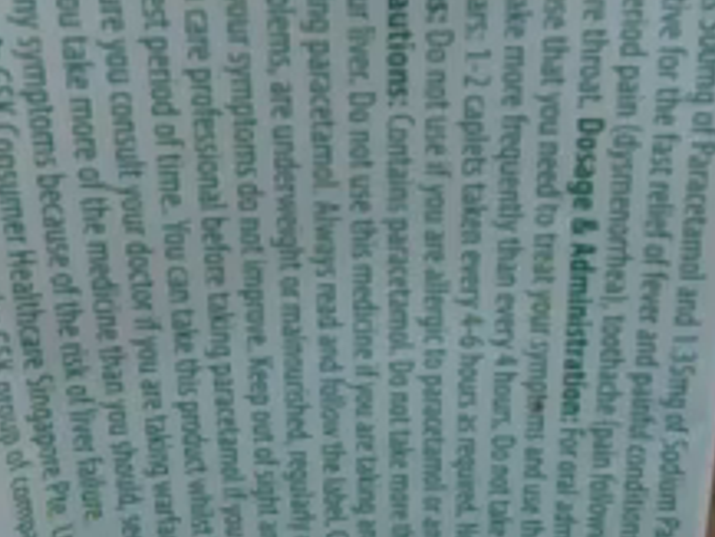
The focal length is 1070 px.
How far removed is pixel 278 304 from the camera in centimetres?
7.4

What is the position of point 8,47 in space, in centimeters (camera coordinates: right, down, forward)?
(-2.2, -1.4, 6.7)

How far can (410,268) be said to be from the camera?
0.075 metres

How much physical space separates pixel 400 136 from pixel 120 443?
0.095 ft

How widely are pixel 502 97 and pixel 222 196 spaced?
0.020 meters

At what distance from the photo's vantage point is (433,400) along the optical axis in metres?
0.077

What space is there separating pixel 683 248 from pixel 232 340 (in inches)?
1.33

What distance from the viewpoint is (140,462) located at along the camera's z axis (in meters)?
0.076

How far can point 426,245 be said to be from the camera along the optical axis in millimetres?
75

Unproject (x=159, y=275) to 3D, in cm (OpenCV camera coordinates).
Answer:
(-1.3, 0.1, 7.3)

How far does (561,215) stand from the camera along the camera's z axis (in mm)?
76

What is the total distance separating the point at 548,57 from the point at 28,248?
1.46 inches

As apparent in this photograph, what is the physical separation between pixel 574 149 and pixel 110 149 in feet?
0.104

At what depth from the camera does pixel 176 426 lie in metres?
0.076

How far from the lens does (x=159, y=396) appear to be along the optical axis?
0.246ft

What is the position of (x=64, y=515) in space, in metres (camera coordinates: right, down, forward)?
(-0.021, 0.018, 0.076)

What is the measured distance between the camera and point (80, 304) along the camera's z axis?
7.3cm
